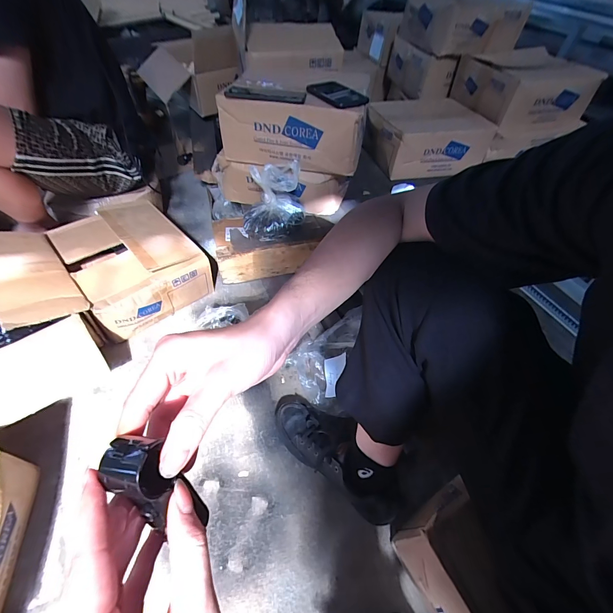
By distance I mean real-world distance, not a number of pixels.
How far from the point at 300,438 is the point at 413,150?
86.0cm

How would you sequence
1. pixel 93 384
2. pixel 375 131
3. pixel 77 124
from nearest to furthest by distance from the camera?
1. pixel 93 384
2. pixel 77 124
3. pixel 375 131

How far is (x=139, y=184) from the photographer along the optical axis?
3.219 ft

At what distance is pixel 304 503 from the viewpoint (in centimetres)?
56.6

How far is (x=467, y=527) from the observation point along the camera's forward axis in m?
0.451

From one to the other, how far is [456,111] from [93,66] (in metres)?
1.099

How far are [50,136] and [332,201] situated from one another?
26.26 inches

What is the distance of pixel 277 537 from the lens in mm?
533

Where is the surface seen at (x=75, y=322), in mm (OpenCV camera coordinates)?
(-480, 33, 661)

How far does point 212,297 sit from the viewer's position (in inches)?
34.88

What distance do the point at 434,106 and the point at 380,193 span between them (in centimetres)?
54.2

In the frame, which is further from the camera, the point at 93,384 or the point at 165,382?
the point at 93,384

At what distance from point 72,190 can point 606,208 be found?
105.5cm

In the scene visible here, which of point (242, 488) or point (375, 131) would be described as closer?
point (242, 488)

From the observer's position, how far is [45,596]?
0.474 meters

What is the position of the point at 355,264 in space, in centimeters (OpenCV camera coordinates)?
(5.1, -4.4, 33.3)

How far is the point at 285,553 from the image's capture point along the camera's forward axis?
20.42 inches

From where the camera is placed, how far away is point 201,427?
19.7 cm

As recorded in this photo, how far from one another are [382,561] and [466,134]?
1134 mm

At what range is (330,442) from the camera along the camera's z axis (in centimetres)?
55.5

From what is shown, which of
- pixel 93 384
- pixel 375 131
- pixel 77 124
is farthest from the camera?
pixel 375 131

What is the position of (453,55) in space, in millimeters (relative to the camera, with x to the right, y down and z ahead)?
(548, -937, 1183)

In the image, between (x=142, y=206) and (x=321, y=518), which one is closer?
(x=321, y=518)
